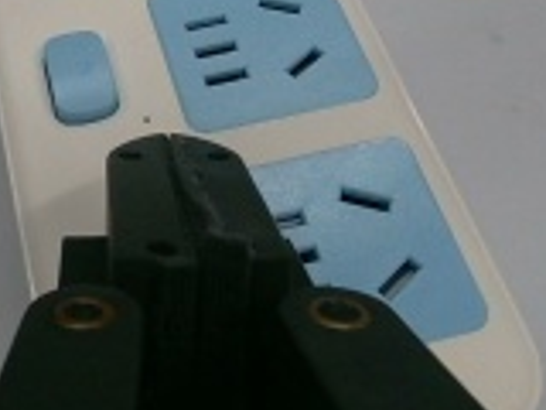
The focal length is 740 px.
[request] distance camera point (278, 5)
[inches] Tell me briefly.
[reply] Point (278, 5) appears at a camera distance of 5.5 in.
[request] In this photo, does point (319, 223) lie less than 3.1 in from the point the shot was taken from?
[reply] No.
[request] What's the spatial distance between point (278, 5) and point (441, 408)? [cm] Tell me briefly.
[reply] Going straight from point (278, 5) to point (441, 408) covers 9.2 cm.
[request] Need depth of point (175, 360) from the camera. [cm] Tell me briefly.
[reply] From the viewpoint of this photo, point (175, 360) is 7.9 cm away.
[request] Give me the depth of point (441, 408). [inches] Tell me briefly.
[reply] From the viewpoint of this photo, point (441, 408) is 2.6 in away.
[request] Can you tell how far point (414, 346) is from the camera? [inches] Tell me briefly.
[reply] From the lens, point (414, 346) is about 3.0 in away.
